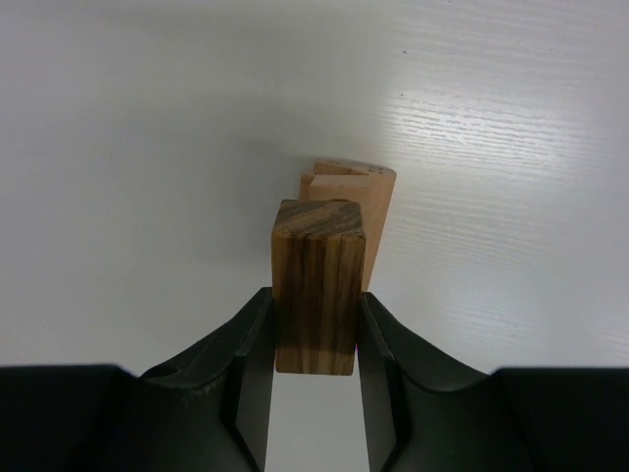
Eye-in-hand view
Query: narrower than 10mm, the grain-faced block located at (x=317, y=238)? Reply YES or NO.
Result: NO
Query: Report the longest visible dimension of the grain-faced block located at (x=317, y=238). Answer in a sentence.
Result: That's around 62mm.
